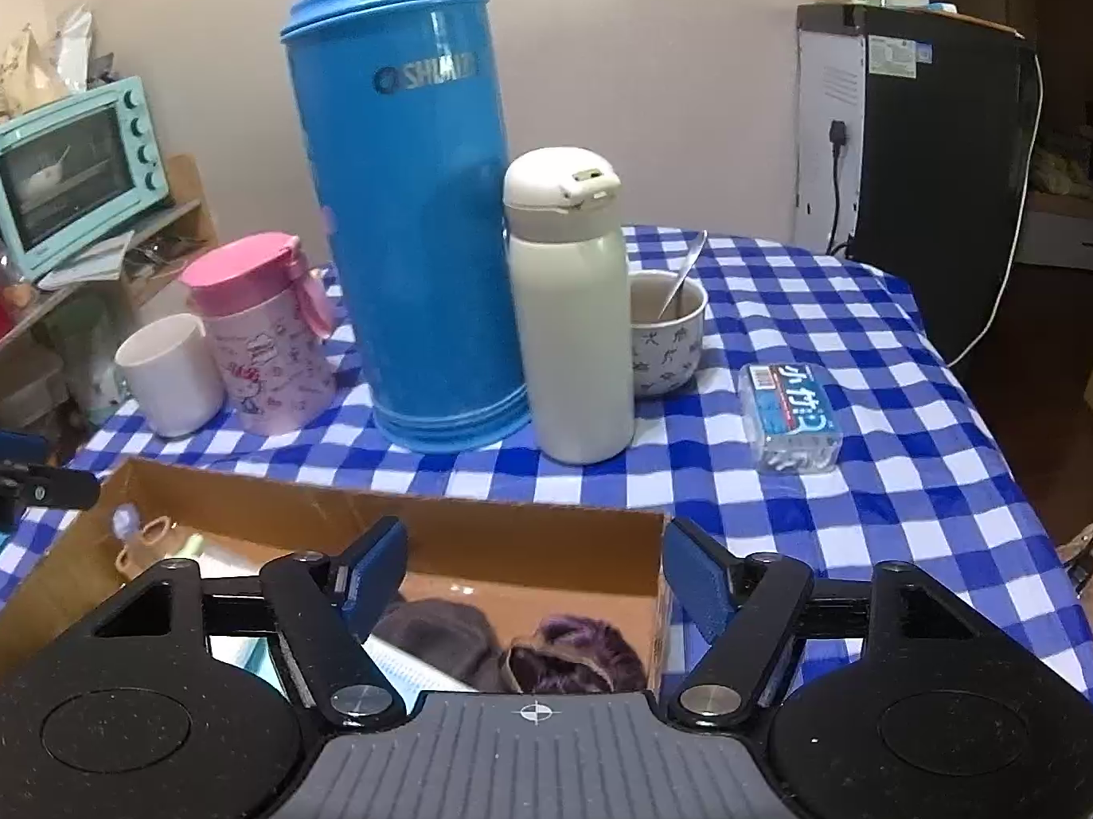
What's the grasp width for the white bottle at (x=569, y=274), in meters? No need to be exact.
0.06 m.
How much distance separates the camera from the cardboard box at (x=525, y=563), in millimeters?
281 mm.
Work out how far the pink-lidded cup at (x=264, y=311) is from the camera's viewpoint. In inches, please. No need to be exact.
15 in.
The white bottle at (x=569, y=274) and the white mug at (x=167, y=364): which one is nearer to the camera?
The white bottle.
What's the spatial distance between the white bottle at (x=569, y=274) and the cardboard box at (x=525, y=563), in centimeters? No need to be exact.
15 cm.
